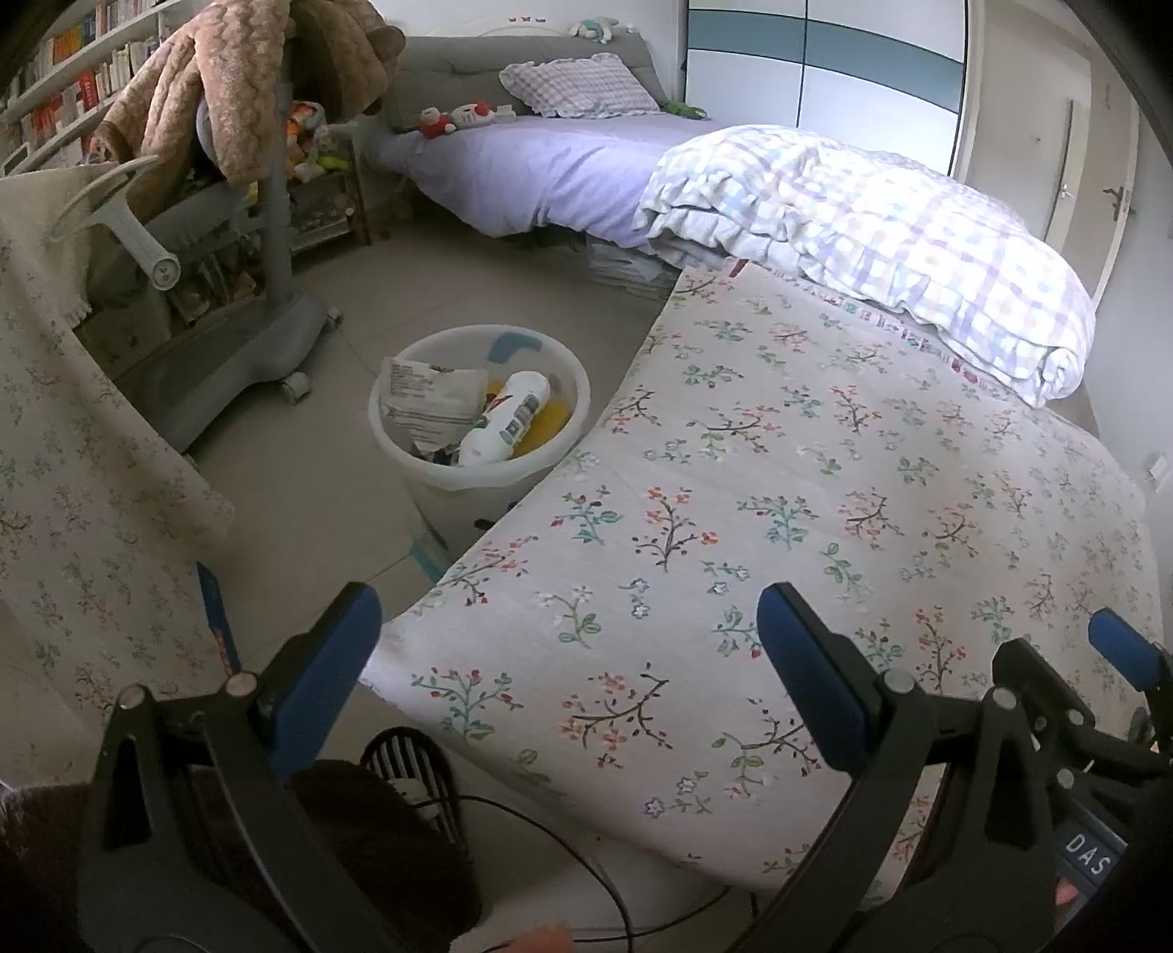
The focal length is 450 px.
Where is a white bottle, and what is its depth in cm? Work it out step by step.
Location: (503, 425)
Edge pixels: (486, 410), (522, 437)
Size in the image = sqrt((522 - 486)^2 + (437 - 410)^2) = 45 px
True size ≈ 3.7 cm
Distance = focal length * true size / size in the image = 450 * 3.7 / 45 = 37.0 cm
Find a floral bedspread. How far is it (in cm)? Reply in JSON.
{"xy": [788, 432], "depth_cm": 32.2}
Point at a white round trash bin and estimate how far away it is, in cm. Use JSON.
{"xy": [462, 501], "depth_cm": 35.0}
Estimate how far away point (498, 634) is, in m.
0.221
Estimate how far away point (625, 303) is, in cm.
108.0
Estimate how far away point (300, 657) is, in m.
0.070
